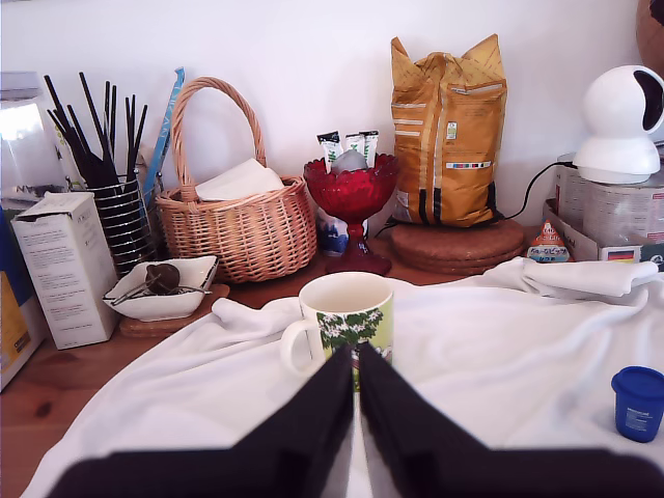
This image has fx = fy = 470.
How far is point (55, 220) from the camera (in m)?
0.482
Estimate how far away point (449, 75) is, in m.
0.624
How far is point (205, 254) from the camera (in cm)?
62.7
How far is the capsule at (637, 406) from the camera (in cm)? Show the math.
Real size ≈ 5.2 cm
Endpoints: (637, 366), (637, 441)
Apparent size = 441 − 366 = 75 px
Distance = focal length × real size ÷ apparent size = 470 × 5.2 ÷ 75 = 32.6 cm
